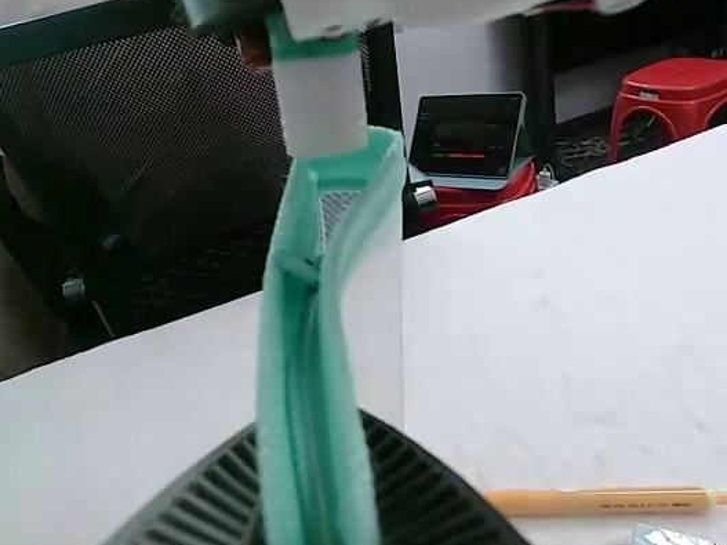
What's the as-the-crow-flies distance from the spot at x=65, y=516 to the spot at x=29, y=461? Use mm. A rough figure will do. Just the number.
64

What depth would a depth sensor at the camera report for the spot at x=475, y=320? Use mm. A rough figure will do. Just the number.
411

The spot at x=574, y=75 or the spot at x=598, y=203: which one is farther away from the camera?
spot at x=574, y=75

